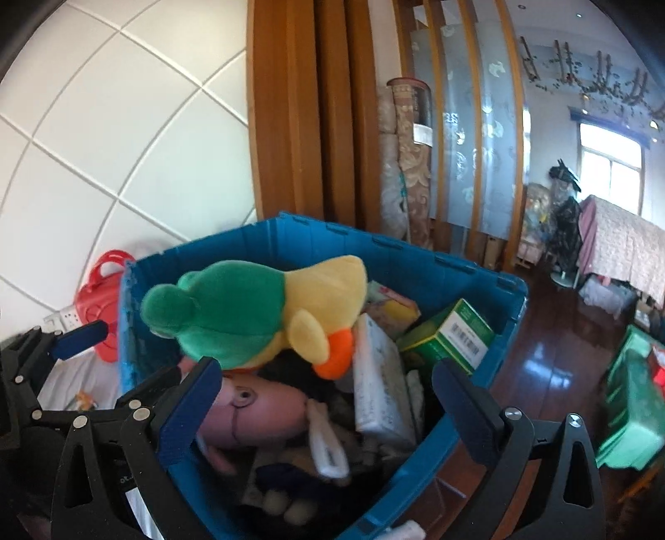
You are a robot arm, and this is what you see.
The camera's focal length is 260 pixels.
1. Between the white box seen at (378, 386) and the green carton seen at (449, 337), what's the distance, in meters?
0.075 m.
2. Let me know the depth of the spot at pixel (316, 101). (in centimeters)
64.9 cm.
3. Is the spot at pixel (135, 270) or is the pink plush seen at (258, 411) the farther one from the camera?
The spot at pixel (135, 270).
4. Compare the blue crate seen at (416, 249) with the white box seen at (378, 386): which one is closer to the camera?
The white box.
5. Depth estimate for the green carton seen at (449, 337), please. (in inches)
7.9 in.
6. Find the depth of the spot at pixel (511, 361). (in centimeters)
139.7 cm.
